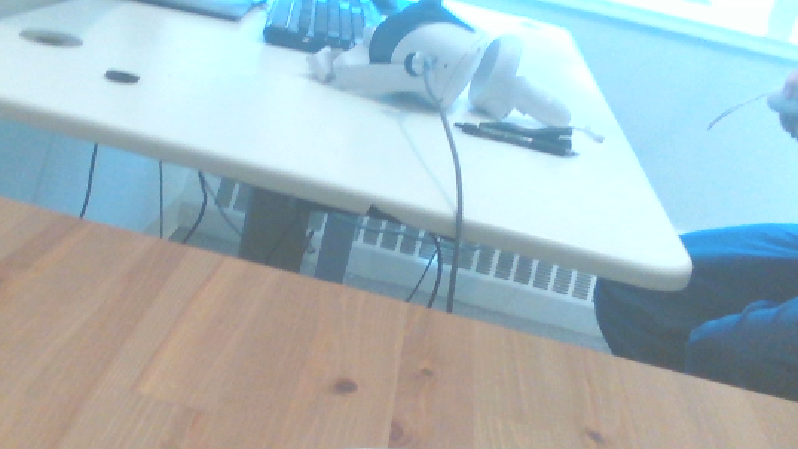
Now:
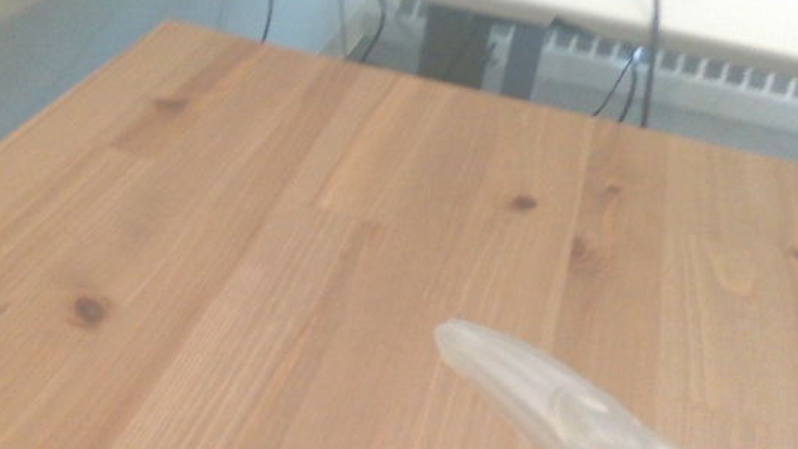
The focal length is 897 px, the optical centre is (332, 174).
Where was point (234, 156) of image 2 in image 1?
[51, 339]
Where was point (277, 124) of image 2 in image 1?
[98, 304]
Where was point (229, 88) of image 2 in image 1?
[49, 266]
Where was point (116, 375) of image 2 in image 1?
out of view
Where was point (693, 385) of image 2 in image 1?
out of view
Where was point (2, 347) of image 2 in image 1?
out of view
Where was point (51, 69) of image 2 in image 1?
out of view
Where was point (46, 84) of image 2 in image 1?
out of view
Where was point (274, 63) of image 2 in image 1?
[98, 241]
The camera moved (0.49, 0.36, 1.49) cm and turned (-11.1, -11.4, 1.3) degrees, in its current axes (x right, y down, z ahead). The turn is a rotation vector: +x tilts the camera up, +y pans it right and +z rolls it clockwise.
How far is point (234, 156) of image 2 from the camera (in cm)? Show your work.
In image 1: (51, 339)
Lens distortion: small
Corrected for the turn = (51, 339) rotated by (11.1, 11.4, -1.3) degrees = (243, 164)
Parallax in x = 243 − 234 = 9 px, too small to triangulate
Estimated depth ≈ 52.8 cm
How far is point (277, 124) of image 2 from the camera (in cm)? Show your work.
In image 1: (98, 304)
Lens distortion: small
Corrected for the turn = (98, 304) rotated by (11.1, 11.4, -1.3) degrees = (284, 131)
Parallax in x = 284 − 277 = 7 px, too small to triangulate
Estimated depth ≈ 56.4 cm
